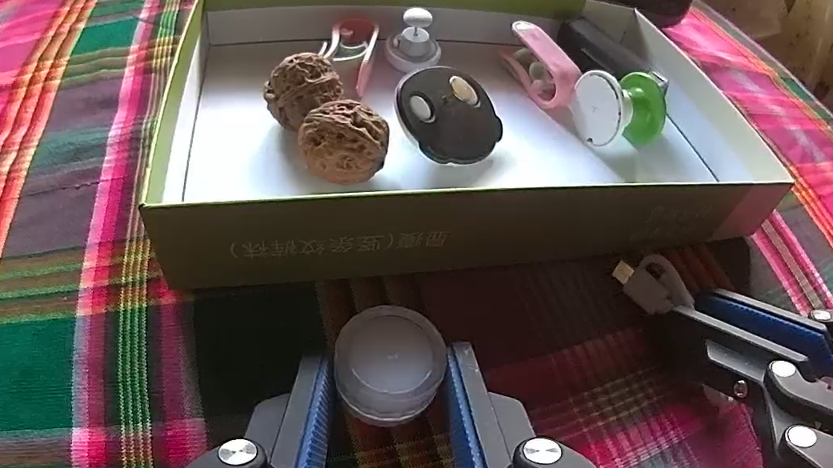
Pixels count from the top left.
Question: Suppose you stand behind the camera facing the same way. Which shoulder, left or right, is the white-and-green spool at (620, 98) farther from? Return JSON.
Answer: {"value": "left"}

Question: If someone viewed this photo upside down, would the small round white jar at (390, 362) look lower than the white-and-green spool at (620, 98) to them? Return JSON.
Answer: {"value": "no"}

Question: If a gripper meant to grasp the leftmost of the white-and-green spool at (620, 98) or the small round white jar at (390, 362) in the image slipped onto the other one, which did it end up grasping? Return JSON.
Answer: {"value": "the white-and-green spool"}

Question: If a function returns true when its first argument is nearer the camera, does `check(the small round white jar at (390, 362), the white-and-green spool at (620, 98))` return true? Return JSON.
Answer: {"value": "yes"}

Question: If you crop this photo from the bottom edge upward, is the white-and-green spool at (620, 98) the last of the two to be cut away, compared with the small round white jar at (390, 362)? Return JSON.
Answer: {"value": "yes"}

Question: If the true camera distance of the white-and-green spool at (620, 98) were mistakenly recorded as the distance of the small round white jar at (390, 362), would the recorded value for the small round white jar at (390, 362) be too high or too low? Return JSON.
Answer: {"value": "too high"}

